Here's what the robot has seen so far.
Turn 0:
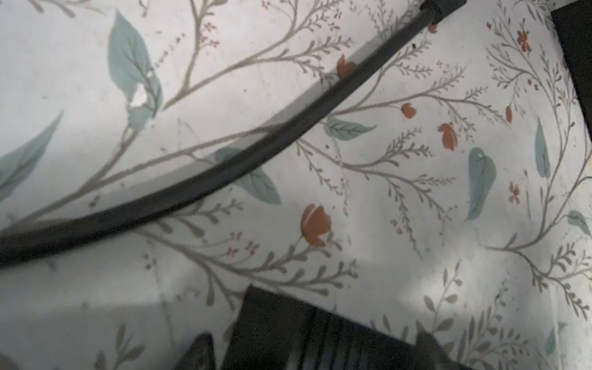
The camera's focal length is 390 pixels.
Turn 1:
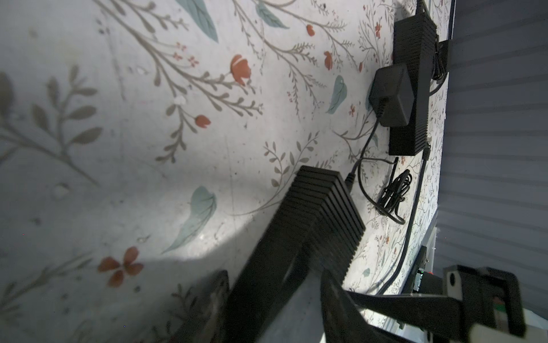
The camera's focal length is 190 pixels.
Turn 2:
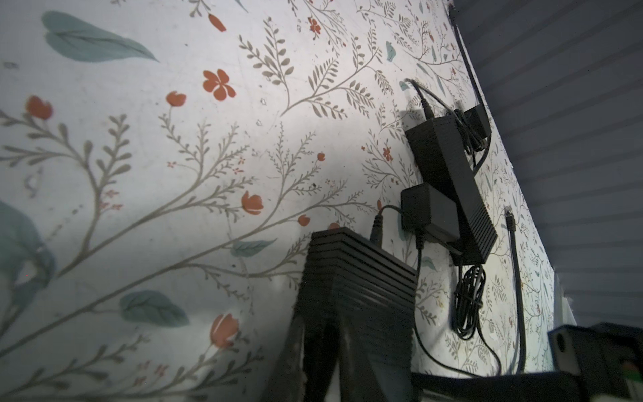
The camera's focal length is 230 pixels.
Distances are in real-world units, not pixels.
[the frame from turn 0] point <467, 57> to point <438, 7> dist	3.3 cm
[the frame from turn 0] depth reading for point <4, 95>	8.8 cm
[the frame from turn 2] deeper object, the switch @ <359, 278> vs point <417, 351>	point <417, 351>
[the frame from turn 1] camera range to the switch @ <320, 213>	10.4 cm
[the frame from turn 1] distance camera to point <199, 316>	6.6 cm
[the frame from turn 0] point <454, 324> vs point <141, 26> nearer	point <141, 26>
